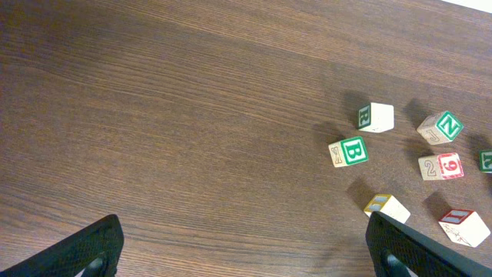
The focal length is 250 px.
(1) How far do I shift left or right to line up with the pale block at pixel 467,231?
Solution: 10.3 in to the right
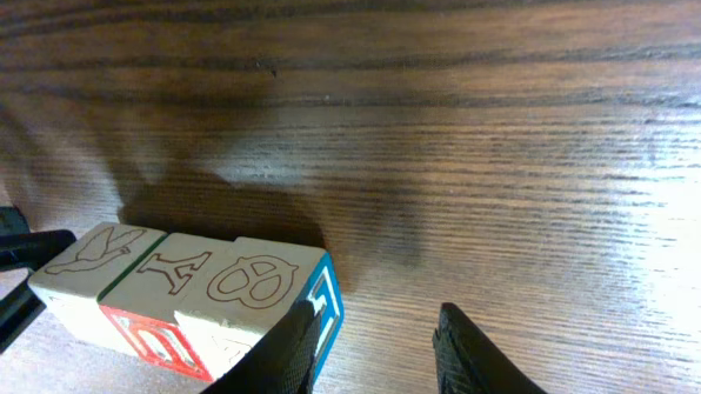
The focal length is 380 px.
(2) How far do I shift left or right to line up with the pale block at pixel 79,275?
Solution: 3.5 in to the left
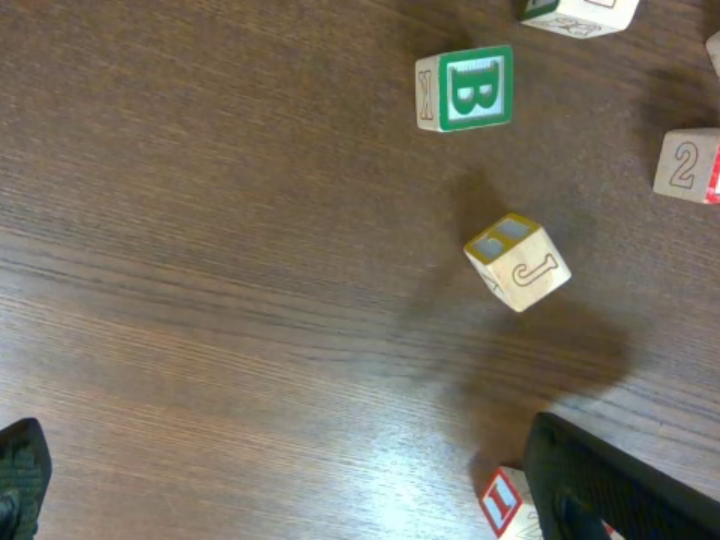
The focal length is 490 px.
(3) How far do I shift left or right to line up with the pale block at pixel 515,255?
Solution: 4.0 in to the right
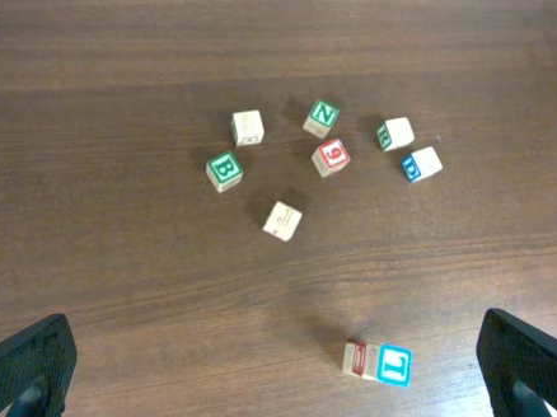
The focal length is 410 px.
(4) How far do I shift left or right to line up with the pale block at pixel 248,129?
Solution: 1.4 in to the left
